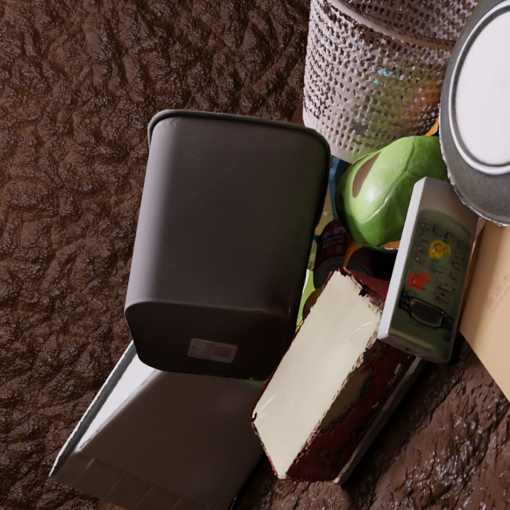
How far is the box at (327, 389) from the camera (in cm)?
52.6
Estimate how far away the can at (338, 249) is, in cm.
74.1
